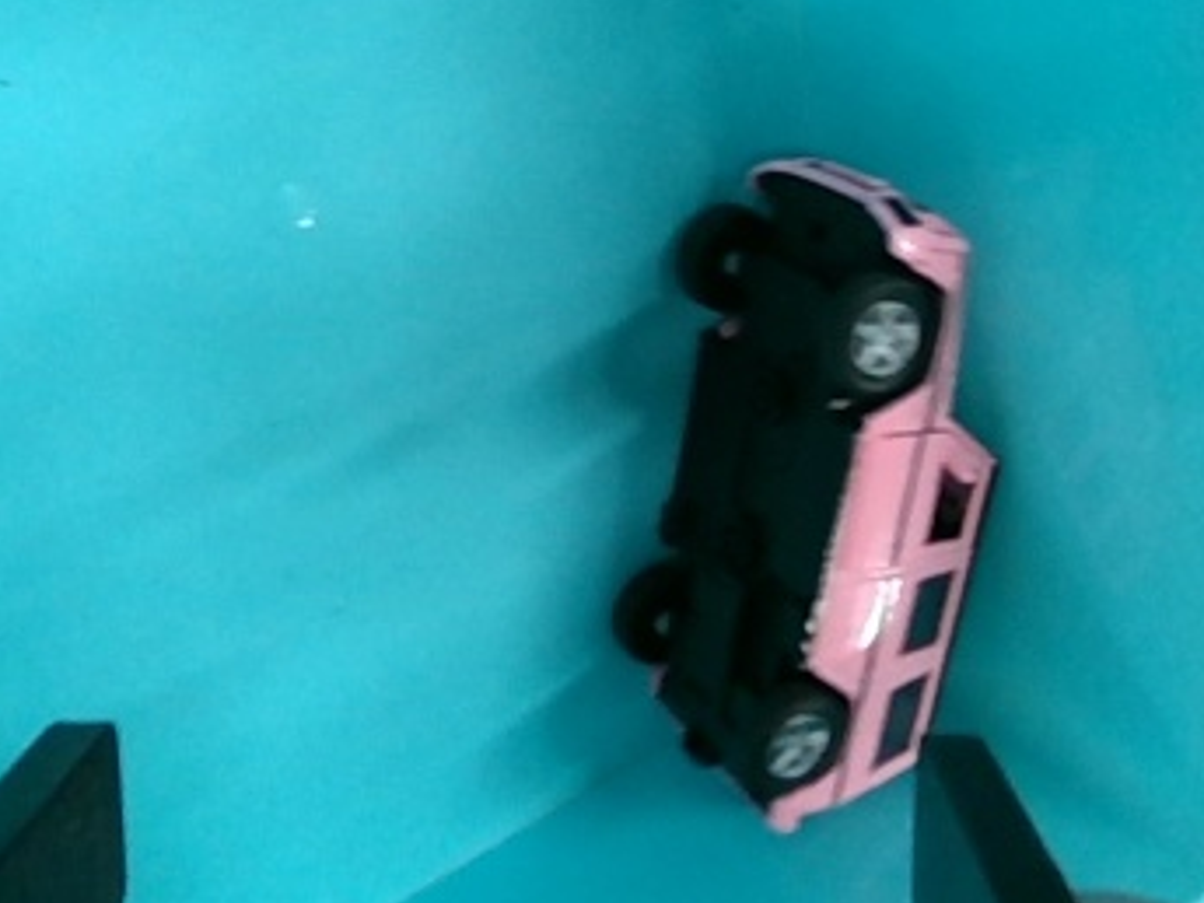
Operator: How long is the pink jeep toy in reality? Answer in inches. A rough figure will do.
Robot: 5
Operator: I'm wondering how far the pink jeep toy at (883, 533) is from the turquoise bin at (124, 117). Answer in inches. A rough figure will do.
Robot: 6
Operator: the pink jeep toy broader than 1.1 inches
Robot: yes
